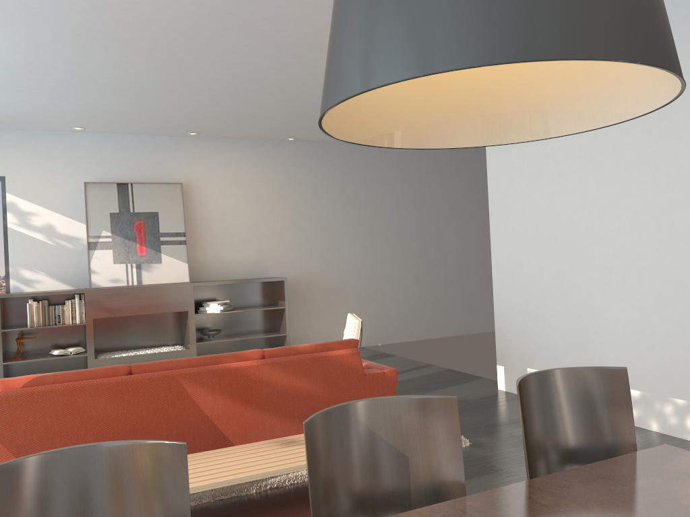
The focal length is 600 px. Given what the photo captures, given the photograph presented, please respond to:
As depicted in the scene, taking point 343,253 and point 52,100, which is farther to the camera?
point 343,253

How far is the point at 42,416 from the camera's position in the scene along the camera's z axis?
120 inches

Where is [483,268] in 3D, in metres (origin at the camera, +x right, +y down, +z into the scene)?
(2.38, 0.27, 10.26)

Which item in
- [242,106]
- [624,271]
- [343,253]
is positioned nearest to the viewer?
[624,271]

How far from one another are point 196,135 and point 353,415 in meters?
7.04

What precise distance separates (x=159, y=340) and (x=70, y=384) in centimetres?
431

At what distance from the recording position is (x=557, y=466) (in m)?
1.97

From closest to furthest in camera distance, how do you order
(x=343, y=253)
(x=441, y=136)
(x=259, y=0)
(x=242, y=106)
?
(x=441, y=136), (x=259, y=0), (x=242, y=106), (x=343, y=253)

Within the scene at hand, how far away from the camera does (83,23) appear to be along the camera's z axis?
4.26 metres

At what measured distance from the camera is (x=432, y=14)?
2.47ft

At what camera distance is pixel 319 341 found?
892 centimetres

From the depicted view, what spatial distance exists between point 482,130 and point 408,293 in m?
8.44

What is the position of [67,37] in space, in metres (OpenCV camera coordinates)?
(-2.09, -1.63, 4.50)

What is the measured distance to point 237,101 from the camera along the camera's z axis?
650 cm

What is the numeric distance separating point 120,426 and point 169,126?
5.07 meters

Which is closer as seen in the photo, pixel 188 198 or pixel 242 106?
pixel 242 106

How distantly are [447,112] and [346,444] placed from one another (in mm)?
954

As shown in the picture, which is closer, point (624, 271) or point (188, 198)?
point (624, 271)

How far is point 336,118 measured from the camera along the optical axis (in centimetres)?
109

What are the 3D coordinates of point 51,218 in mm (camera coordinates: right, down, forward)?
(-3652, -434, 7437)

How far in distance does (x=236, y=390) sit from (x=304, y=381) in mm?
425

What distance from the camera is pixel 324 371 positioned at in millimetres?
3706

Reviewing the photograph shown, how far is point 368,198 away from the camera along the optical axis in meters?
9.35
